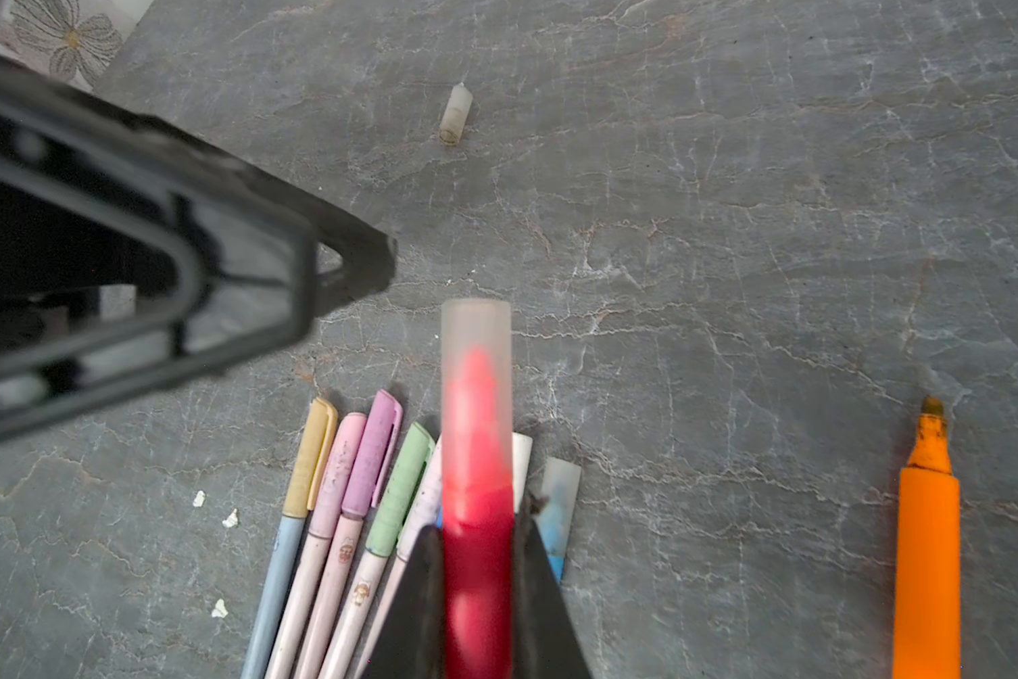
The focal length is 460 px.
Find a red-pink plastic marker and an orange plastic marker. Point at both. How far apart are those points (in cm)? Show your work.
Red-pink plastic marker: at (474, 321), depth ≈ 9.5 cm
Orange plastic marker: at (929, 654), depth ≈ 14.0 cm
Gap across the image ≈ 17.0 cm
Depth gap = 14.0 − 9.5 = 4.5 cm
Straight-line distance = √(gap across the image² + depth gap²) = √(17.0² + 4.5²) = 17.6 cm
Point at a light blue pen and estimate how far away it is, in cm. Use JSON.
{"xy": [320, 423], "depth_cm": 25.3}
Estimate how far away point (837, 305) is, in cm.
19.7
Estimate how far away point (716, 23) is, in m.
0.273
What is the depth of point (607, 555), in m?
0.192
